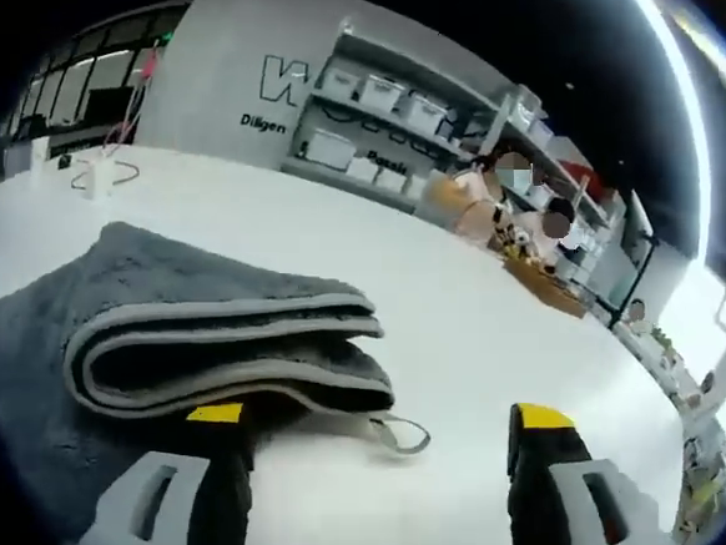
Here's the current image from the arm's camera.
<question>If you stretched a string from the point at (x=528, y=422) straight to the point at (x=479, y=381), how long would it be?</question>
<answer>As the crow flies, the point at (x=528, y=422) to the point at (x=479, y=381) is 0.17 meters.</answer>
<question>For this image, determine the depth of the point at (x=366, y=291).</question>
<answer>The point at (x=366, y=291) lies at roughly 0.31 meters from the camera.</answer>
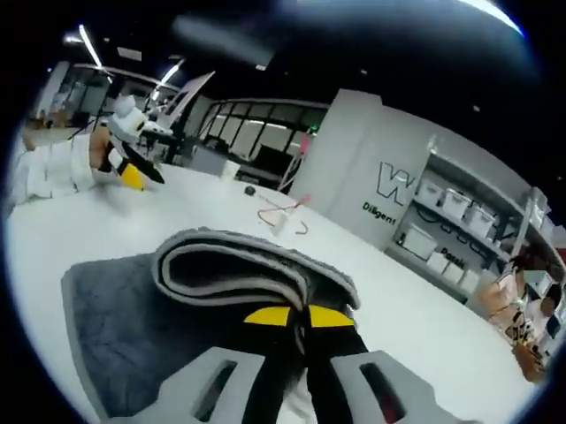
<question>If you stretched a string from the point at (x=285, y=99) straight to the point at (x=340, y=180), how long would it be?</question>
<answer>As the crow flies, the point at (x=285, y=99) to the point at (x=340, y=180) is 2.49 meters.</answer>
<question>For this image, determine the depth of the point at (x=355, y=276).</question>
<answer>The point at (x=355, y=276) lies at roughly 0.42 meters from the camera.</answer>
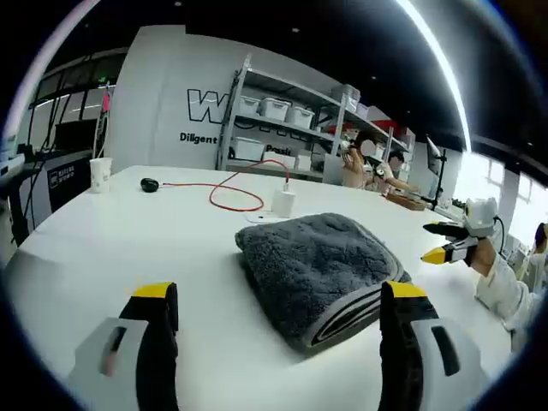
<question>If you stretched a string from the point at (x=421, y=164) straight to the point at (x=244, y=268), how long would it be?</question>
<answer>As the crow flies, the point at (x=421, y=164) to the point at (x=244, y=268) is 4.49 meters.</answer>
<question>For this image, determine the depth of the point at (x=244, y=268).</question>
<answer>The point at (x=244, y=268) lies at roughly 0.21 meters from the camera.</answer>
